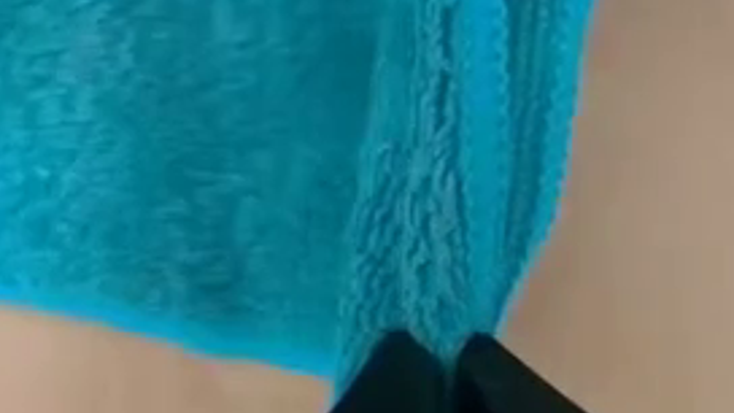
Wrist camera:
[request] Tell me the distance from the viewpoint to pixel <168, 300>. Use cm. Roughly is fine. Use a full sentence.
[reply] The range from the camera to pixel <168, 300> is 15 cm.
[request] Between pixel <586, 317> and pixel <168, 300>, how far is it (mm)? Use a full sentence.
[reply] The distance separating pixel <168, 300> and pixel <586, 317> is roughly 71 mm.
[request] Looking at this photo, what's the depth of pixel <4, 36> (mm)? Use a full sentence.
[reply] In camera coordinates, pixel <4, 36> has a depth of 147 mm.
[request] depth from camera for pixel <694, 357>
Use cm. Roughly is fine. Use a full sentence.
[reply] The estimated depth of pixel <694, 357> from the camera is 15 cm.
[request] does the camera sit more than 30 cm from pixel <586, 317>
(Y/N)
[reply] N
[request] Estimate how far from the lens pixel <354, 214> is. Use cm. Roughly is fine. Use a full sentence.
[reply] Pixel <354, 214> is at a depth of 14 cm.
